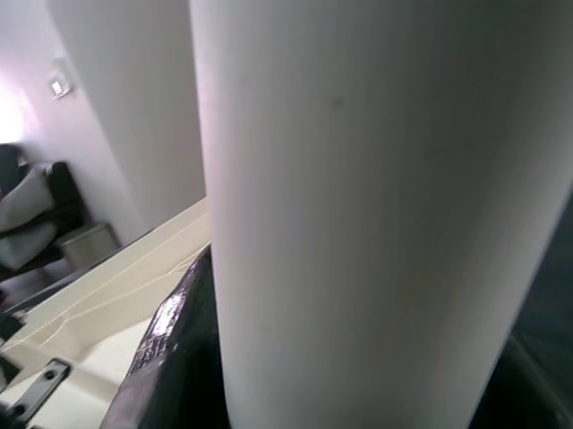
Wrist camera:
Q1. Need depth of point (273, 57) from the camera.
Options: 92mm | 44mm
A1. 44mm

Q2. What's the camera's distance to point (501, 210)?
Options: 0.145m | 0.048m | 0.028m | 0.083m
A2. 0.048m

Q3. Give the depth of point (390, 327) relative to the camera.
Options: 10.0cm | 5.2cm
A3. 5.2cm

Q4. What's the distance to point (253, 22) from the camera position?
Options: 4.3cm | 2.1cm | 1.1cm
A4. 4.3cm

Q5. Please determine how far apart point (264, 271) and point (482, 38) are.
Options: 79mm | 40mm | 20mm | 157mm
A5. 40mm

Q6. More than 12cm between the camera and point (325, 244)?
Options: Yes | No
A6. No

